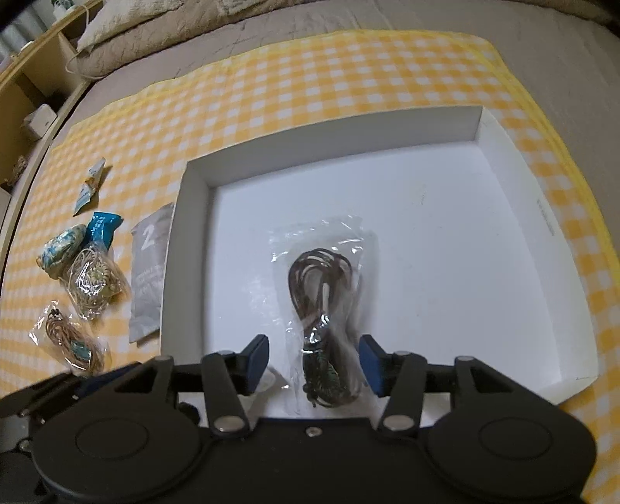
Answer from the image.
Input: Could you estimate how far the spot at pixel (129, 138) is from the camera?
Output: About 41 centimetres.
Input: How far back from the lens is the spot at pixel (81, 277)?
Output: Close to 27 centimetres.
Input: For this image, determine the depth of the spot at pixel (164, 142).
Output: 38 centimetres, roughly.
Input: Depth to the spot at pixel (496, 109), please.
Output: I'd say 28 centimetres.
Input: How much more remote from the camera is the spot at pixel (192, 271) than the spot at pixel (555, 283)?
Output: Something like 7 centimetres.
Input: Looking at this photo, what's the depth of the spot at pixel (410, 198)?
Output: I'd estimate 25 centimetres.
